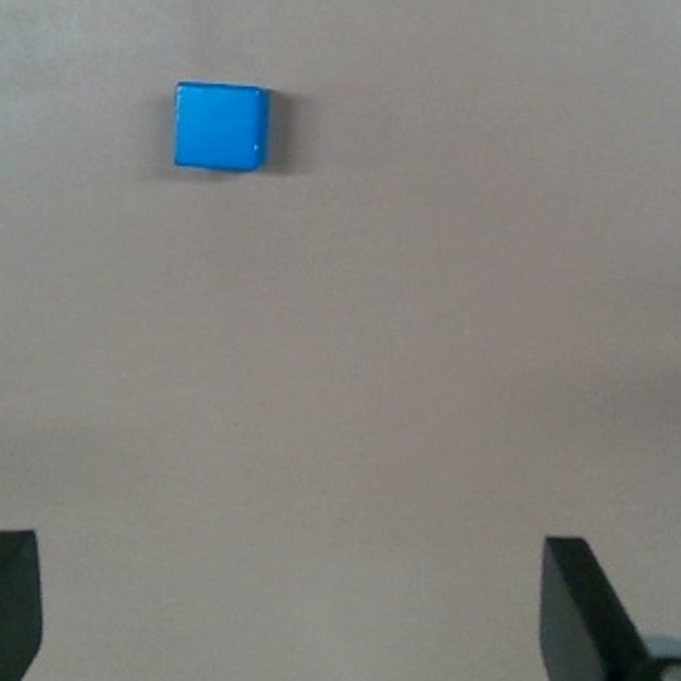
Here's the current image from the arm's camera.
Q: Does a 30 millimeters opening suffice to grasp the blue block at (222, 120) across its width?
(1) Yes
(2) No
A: 2
